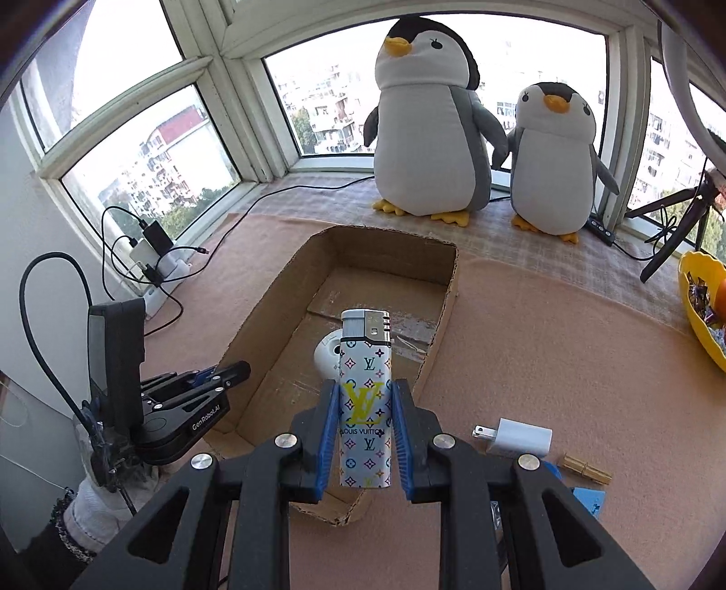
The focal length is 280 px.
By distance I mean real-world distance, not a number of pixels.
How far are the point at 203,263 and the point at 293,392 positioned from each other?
35.4 cm

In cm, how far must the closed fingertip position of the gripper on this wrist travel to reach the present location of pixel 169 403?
14.3

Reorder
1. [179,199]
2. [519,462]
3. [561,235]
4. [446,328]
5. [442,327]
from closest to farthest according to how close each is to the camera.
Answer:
[519,462] < [442,327] < [446,328] < [561,235] < [179,199]

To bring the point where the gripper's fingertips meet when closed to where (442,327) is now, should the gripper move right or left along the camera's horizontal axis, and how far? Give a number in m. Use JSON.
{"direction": "right", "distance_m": 0.064}

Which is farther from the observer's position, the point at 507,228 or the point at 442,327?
the point at 507,228

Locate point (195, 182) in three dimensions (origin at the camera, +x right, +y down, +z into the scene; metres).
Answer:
(-0.383, -0.302, 0.500)

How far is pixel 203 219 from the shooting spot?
53.2 cm

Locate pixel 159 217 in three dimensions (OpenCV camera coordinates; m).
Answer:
(-0.440, -0.211, 0.457)

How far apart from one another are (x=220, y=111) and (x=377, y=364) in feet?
2.163

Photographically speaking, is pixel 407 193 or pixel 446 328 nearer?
pixel 446 328

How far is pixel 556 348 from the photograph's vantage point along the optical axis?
9.16 inches

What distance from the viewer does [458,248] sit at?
0.340 meters

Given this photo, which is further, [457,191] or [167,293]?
[167,293]

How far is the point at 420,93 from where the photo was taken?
0.253 m

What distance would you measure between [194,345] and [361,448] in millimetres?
337

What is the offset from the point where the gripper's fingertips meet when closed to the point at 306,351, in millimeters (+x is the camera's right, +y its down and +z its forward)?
(-63, 2, 163)

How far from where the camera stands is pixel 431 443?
76mm

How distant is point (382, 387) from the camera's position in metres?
0.113

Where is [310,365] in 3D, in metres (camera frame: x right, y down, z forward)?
(-0.055, 0.051, 0.282)

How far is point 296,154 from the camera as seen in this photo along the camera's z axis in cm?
58.5

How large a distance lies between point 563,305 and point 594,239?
160 millimetres

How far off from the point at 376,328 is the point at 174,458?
146mm

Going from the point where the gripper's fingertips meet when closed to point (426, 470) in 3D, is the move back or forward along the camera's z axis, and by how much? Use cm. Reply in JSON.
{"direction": "back", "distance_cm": 6.1}

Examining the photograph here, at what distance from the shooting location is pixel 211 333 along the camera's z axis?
349 millimetres

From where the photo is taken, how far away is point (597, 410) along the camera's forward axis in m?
0.185

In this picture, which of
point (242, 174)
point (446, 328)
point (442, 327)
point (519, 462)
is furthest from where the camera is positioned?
point (242, 174)

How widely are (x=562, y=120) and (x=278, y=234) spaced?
1.484 feet
